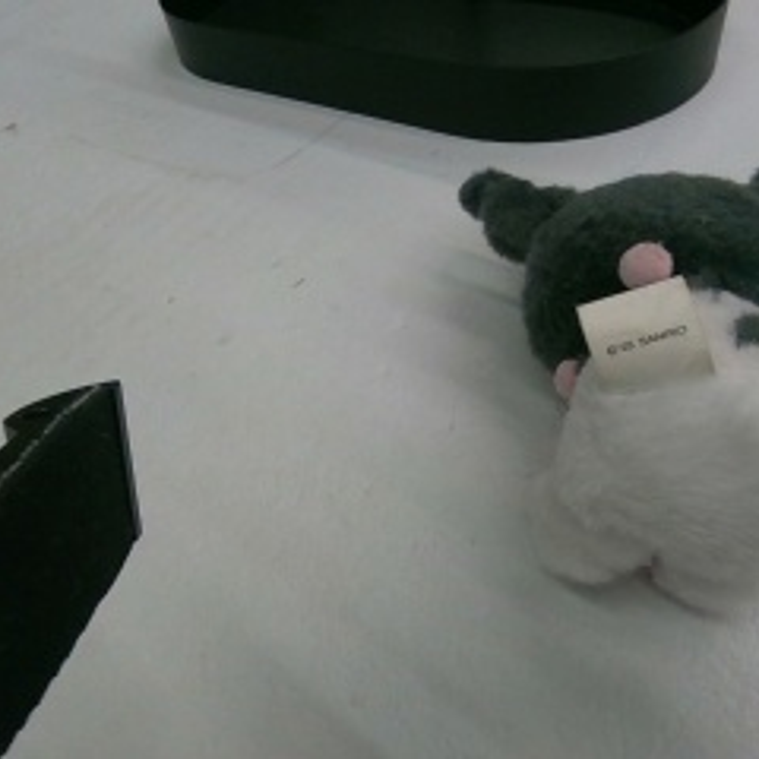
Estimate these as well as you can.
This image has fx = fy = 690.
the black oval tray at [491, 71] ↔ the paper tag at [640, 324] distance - 7.0 in
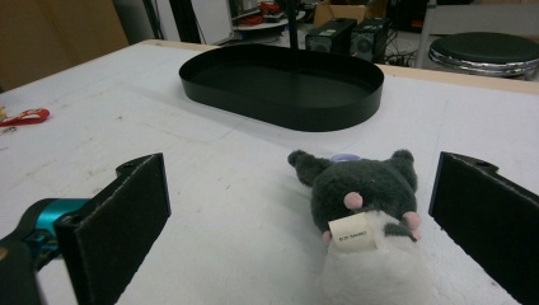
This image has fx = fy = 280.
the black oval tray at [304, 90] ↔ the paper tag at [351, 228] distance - 10.8 in
